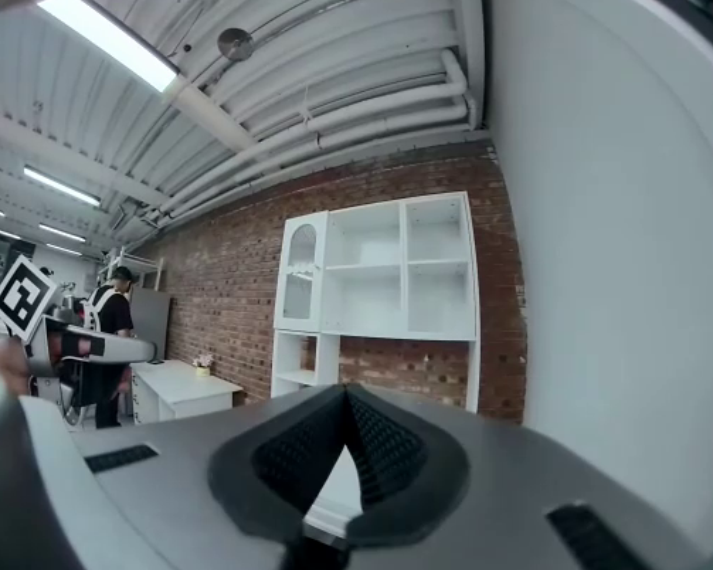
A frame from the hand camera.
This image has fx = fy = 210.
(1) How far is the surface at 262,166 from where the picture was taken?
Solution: 1.49 m.
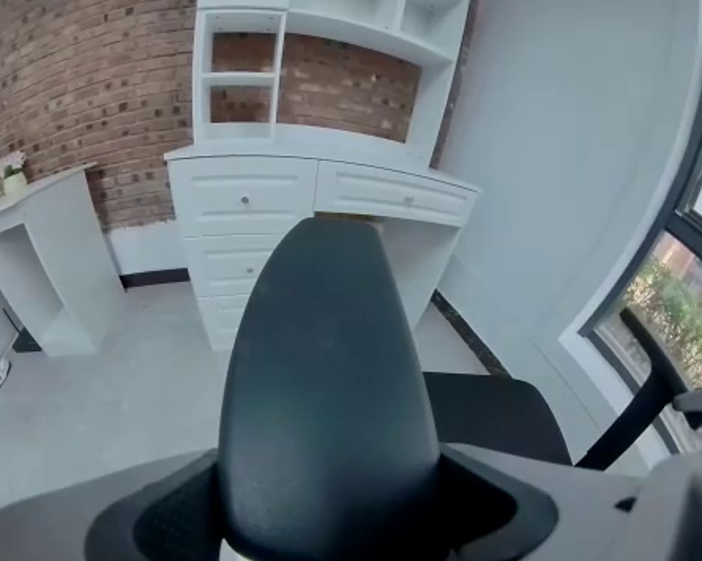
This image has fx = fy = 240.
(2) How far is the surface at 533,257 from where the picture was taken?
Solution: 0.91 m.
